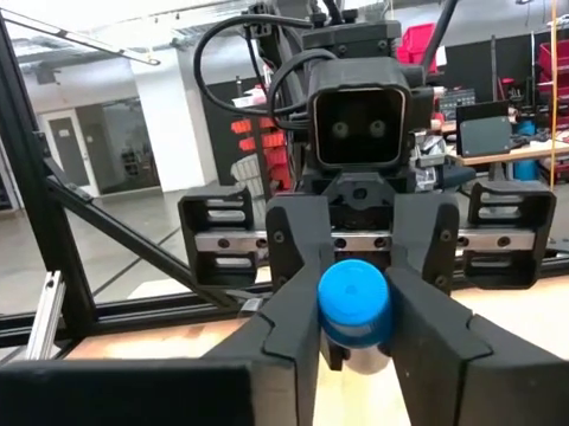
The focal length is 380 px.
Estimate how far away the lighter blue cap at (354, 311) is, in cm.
9.0
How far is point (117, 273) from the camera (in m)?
3.09
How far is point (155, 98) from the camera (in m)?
4.93
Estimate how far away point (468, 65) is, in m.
4.17
